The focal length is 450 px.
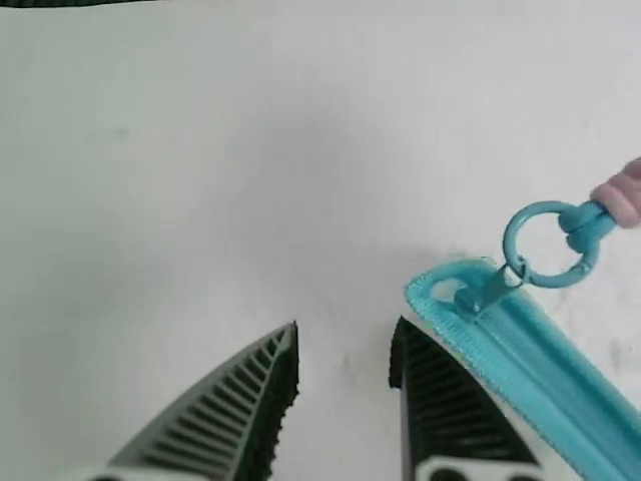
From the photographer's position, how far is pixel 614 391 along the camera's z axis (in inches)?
11.12

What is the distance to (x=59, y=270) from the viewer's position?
0.370 m

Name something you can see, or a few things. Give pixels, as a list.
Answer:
- pouch (561, 371)

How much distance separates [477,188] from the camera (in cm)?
33.6

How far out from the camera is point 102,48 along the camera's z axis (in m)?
0.419

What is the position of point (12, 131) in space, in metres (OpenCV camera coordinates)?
(-0.280, -0.101, 0.412)

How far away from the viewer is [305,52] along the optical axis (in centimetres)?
38.7

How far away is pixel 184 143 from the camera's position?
15.04 inches

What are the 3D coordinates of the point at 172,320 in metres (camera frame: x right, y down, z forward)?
(-0.112, 0.059, 0.346)

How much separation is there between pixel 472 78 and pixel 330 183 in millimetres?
140

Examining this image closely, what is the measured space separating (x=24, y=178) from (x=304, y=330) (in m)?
0.283

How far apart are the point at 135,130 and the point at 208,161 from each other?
0.075 meters

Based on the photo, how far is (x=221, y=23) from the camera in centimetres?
40.6

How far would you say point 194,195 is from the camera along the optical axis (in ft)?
1.209

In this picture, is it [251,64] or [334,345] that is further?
[251,64]

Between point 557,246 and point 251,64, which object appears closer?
point 557,246

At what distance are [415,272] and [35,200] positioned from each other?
32.5 cm
